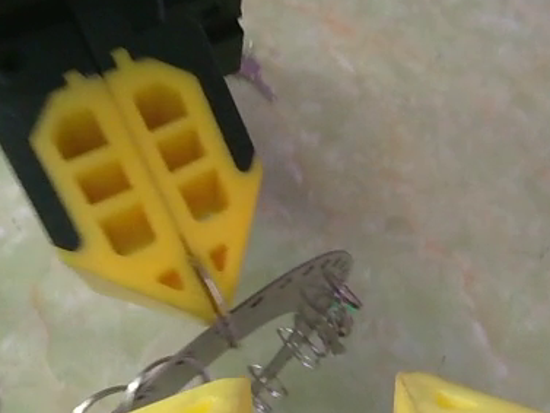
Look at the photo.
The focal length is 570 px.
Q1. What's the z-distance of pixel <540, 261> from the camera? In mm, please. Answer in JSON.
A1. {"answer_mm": 367}

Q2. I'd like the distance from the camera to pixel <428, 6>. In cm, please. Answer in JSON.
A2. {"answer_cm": 51.1}

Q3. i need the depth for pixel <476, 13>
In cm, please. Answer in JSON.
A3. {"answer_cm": 51.7}

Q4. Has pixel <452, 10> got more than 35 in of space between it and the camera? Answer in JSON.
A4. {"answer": false}

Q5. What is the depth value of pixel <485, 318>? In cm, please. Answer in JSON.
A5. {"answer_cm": 33.8}

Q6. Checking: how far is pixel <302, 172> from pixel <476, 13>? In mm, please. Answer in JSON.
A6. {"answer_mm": 271}

